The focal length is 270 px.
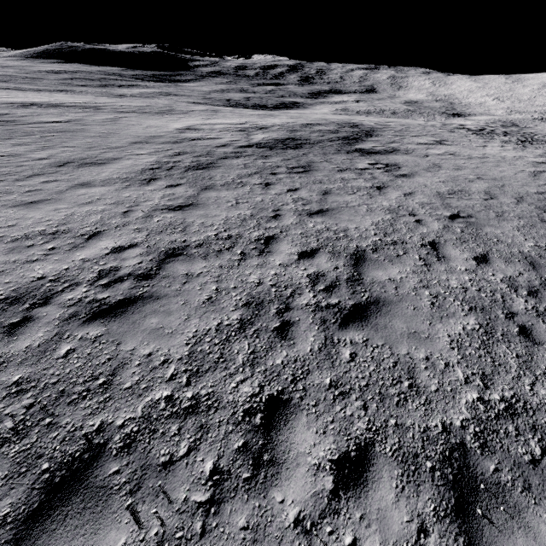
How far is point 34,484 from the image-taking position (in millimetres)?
2732

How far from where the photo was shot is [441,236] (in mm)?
7219

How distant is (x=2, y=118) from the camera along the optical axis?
57.4ft

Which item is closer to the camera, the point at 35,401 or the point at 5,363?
the point at 35,401

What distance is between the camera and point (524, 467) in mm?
3066

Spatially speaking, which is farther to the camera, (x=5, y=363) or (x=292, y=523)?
(x=5, y=363)

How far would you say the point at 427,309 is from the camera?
16.3 feet

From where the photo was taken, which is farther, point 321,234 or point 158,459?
point 321,234

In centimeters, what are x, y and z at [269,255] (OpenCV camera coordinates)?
(-9, -39, 610)

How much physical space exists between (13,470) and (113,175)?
31.6 ft

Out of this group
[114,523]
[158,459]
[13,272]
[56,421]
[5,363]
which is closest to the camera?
[114,523]

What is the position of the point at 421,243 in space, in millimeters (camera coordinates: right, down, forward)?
(3725, -741, 6871)

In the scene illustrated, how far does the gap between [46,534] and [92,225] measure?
6150 millimetres

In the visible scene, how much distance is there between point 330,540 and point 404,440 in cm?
133

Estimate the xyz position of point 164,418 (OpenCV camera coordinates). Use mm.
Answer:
(-1306, 1746, 3277)

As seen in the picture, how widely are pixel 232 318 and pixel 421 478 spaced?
3.14 metres

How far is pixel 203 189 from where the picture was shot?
9164mm

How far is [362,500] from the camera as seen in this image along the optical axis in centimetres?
277

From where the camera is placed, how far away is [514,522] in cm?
270

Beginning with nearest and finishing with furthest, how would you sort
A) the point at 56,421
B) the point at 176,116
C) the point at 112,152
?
the point at 56,421 < the point at 112,152 < the point at 176,116

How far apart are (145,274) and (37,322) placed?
1.78m

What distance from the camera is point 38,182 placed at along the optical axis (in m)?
9.04

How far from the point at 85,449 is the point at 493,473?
14.7 ft
